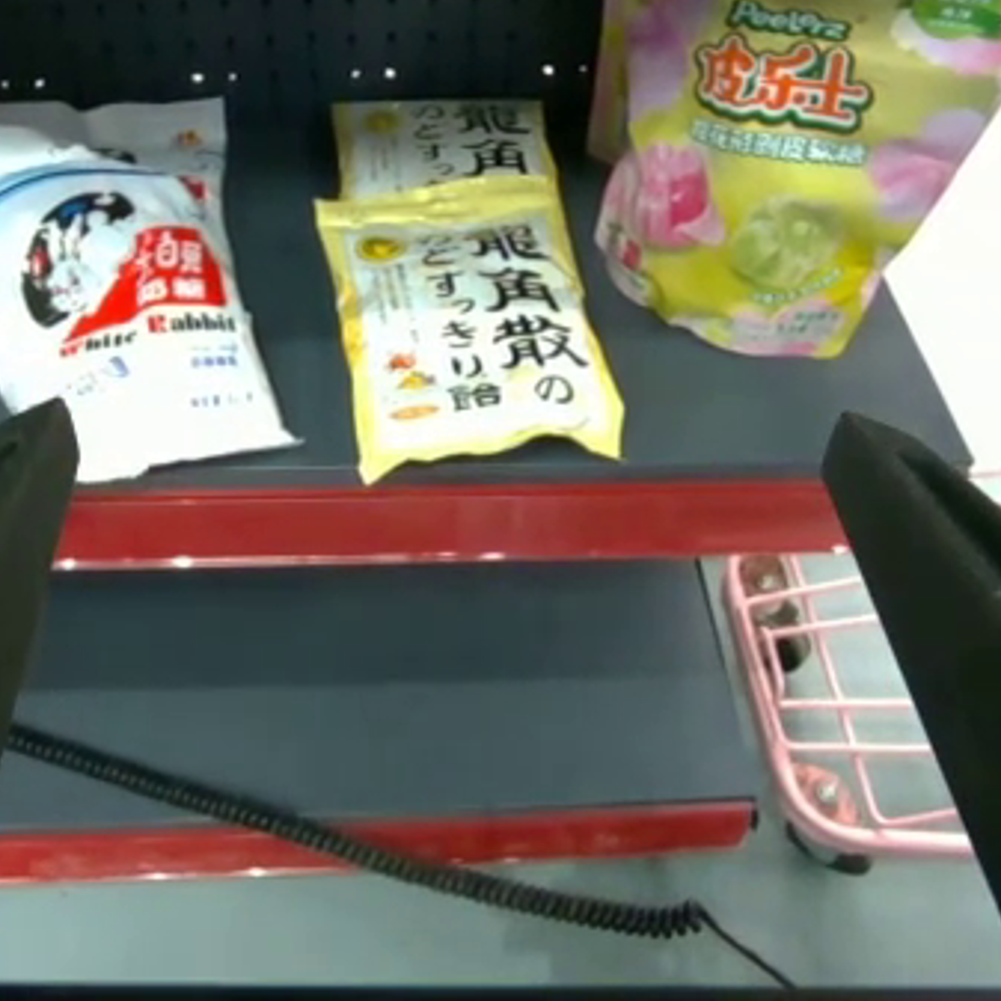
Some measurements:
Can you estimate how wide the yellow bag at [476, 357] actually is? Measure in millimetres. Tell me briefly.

About 121 millimetres.

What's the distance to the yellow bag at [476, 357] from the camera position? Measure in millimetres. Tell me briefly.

It's roughly 468 millimetres from the lens.

